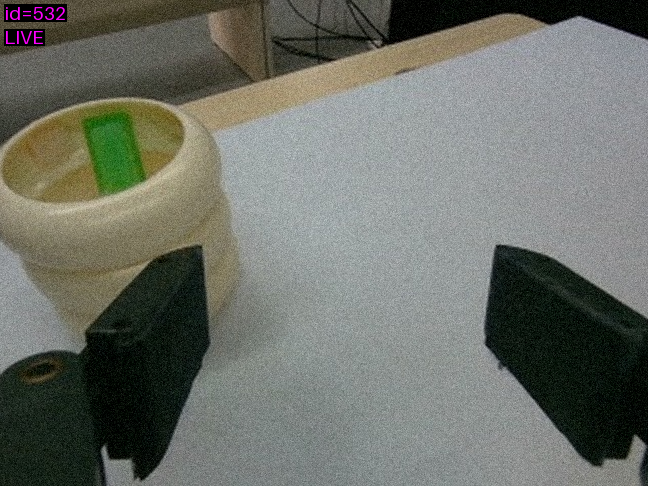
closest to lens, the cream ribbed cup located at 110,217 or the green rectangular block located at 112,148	cream ribbed cup
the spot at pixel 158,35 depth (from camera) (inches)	84.4
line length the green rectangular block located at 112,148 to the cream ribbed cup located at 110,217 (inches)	2.8
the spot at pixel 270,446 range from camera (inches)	7.9
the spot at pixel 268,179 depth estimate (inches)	13.1
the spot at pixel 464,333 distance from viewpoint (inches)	9.6
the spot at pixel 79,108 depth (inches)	8.5
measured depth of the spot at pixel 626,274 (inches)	10.9
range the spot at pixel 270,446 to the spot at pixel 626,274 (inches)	9.4
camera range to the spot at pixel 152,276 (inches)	3.3
